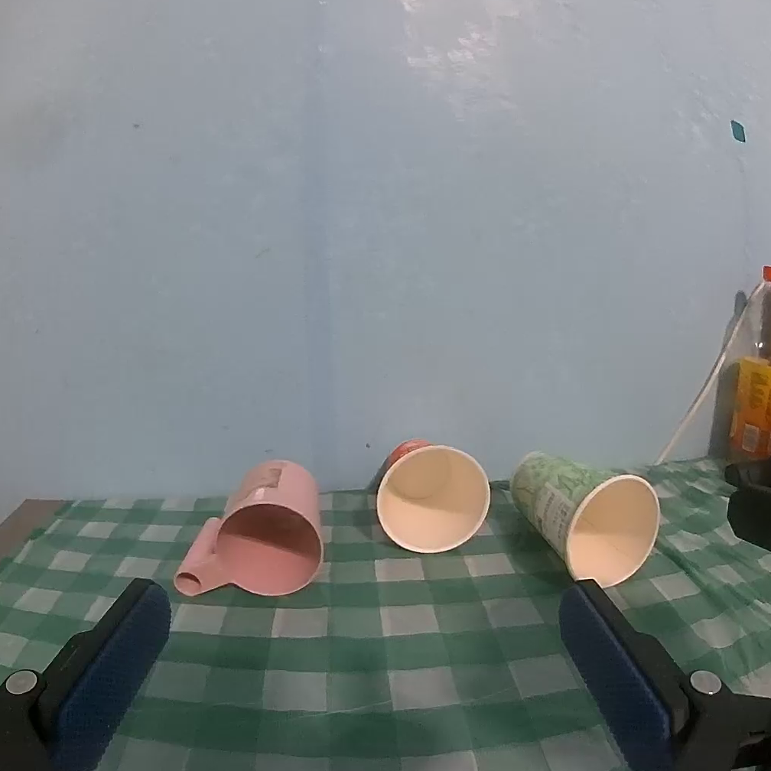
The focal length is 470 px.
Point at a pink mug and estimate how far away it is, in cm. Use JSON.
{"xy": [265, 548], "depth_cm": 36.4}
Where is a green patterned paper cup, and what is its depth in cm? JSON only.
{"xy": [600, 517], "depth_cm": 35.0}
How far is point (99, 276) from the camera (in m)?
0.39
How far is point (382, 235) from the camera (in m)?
0.41
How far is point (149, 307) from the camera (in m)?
0.41
